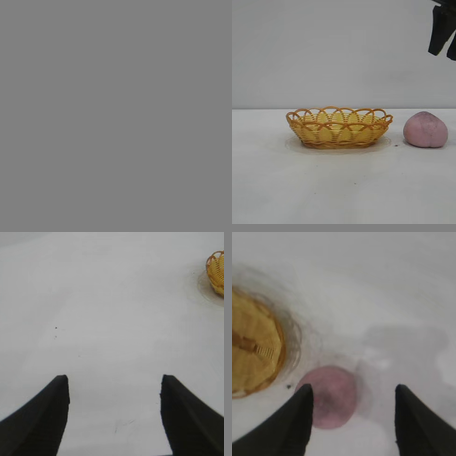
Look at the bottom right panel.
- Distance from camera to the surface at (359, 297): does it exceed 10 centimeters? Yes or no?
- yes
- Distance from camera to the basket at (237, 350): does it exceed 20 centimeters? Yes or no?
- yes
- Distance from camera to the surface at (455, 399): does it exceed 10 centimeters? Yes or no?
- yes
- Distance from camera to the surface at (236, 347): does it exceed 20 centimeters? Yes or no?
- yes
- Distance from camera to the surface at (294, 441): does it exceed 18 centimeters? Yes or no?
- no
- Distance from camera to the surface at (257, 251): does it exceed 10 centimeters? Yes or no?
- yes
